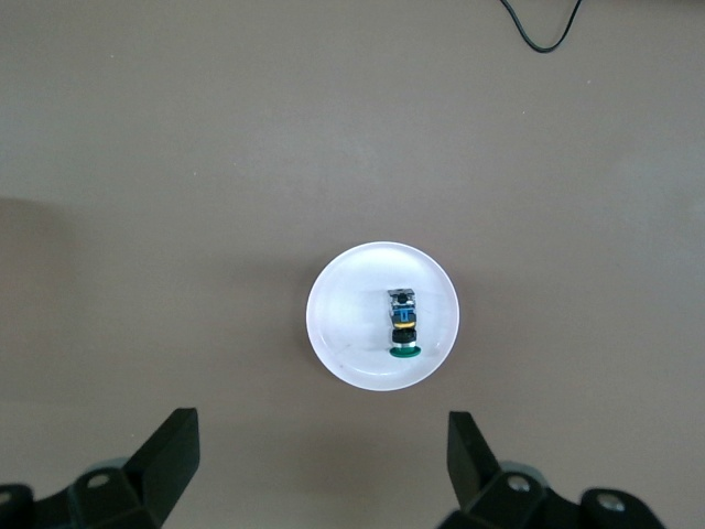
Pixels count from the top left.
* **lens-to-pixel x=63, y=487 distance:** 22.2 inches
* **Euclidean the plate located at x=347, y=332–pixel x=396, y=454:** 7.1 inches
* **range to the plate located at x=347, y=332:** 21.0 inches
